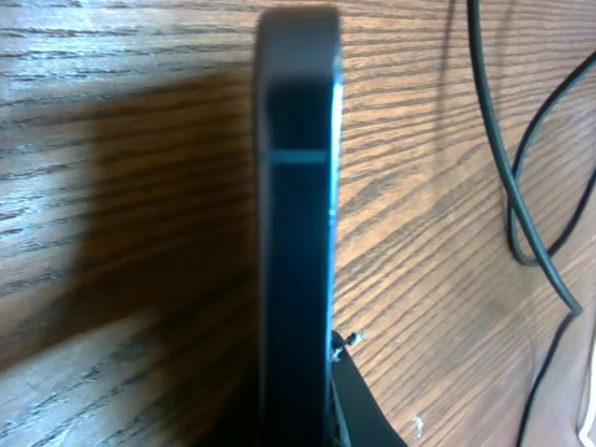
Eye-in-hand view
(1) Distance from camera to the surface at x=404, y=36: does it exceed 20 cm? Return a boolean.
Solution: False
